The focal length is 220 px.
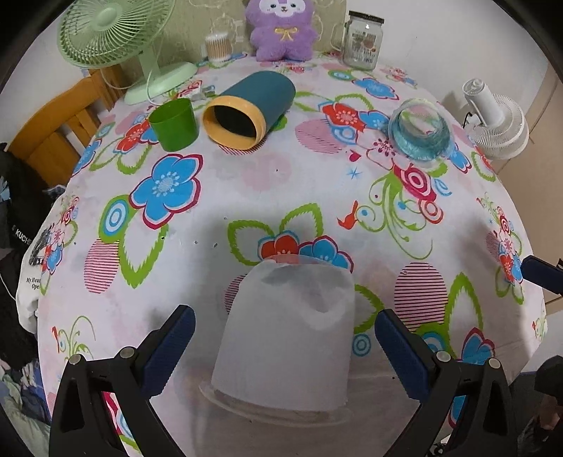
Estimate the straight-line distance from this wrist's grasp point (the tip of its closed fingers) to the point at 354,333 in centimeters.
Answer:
5.7

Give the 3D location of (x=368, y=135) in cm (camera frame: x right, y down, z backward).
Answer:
(10.1, -13.2, -22.0)

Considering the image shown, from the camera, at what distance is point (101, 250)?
0.161 m

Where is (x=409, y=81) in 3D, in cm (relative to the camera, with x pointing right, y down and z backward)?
(29.6, -38.8, -33.2)

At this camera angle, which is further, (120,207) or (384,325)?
(120,207)

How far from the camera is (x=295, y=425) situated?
0.111 metres

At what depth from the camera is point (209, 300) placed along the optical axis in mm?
147

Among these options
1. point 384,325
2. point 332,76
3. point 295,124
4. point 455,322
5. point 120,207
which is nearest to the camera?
point 384,325

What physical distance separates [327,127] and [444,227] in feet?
0.562

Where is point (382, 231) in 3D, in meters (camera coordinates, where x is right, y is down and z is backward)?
(0.083, -0.012, -0.169)

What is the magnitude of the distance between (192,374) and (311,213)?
0.155 metres

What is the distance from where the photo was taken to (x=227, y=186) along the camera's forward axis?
18.7cm

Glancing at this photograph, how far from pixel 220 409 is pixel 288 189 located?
0.184 metres

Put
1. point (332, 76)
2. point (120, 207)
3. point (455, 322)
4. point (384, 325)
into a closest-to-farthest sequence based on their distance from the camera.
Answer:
point (384, 325), point (455, 322), point (120, 207), point (332, 76)

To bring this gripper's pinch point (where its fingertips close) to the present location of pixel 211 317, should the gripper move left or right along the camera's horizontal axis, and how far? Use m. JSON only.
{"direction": "left", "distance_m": 0.051}

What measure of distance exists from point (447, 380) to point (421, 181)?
0.686 ft

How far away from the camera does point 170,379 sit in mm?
121

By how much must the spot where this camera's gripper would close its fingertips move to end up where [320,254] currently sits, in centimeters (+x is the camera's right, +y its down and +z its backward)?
(2.8, -2.8, -3.1)

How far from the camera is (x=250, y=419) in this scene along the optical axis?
0.112m

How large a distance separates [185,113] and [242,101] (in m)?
0.071

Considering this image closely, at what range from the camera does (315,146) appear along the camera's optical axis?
20.9 centimetres

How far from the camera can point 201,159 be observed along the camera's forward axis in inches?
7.96

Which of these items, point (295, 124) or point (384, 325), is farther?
point (295, 124)

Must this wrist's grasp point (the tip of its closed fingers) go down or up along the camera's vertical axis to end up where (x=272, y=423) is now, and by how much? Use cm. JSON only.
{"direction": "down", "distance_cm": 8.7}

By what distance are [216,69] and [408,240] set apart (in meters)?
0.461

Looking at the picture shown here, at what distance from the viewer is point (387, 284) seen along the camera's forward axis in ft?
0.496

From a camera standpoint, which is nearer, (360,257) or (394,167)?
(360,257)
